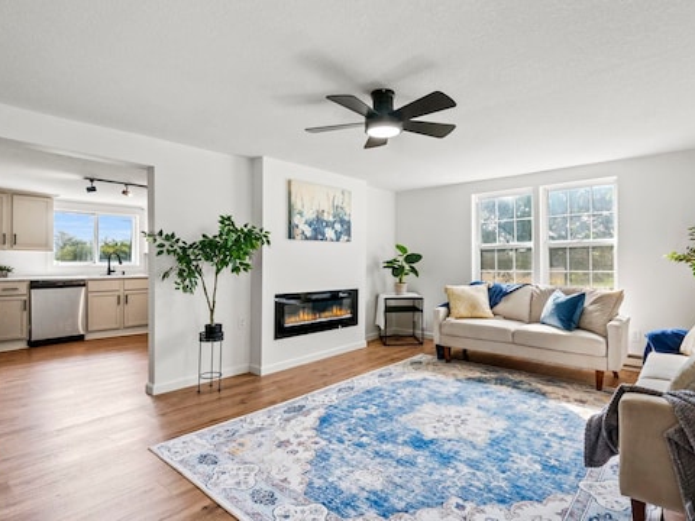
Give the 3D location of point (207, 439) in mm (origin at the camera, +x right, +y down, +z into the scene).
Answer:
(-928, 1206, 2725)

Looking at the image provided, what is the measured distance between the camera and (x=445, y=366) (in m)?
4.34

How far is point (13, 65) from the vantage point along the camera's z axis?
240cm

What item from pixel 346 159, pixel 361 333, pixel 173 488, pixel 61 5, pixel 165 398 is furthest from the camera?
pixel 361 333

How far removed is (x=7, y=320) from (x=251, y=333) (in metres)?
3.75

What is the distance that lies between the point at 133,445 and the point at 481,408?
99.1 inches

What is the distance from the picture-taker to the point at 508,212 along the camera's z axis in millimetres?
5280

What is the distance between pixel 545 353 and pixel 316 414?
234cm

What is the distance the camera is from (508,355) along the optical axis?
159 inches

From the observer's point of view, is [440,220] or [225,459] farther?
[440,220]

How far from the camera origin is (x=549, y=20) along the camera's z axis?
1752 millimetres

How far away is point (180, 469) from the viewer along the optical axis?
2347mm

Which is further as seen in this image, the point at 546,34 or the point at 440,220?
the point at 440,220

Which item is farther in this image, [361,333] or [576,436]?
[361,333]

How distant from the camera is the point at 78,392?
3814 millimetres

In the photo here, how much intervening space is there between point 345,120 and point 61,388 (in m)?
3.65

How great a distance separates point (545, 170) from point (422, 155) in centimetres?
174

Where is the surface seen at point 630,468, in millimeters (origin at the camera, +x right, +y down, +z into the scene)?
(1189, 871, 1551)

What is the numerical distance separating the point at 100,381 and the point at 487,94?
444 cm

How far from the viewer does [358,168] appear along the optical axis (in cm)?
476

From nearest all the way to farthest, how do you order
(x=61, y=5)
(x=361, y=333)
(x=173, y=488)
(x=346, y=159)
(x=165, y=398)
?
1. (x=61, y=5)
2. (x=173, y=488)
3. (x=165, y=398)
4. (x=346, y=159)
5. (x=361, y=333)

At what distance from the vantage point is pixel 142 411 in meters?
3.30

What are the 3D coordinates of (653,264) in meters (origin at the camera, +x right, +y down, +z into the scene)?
(3.34, 0.04, 4.01)
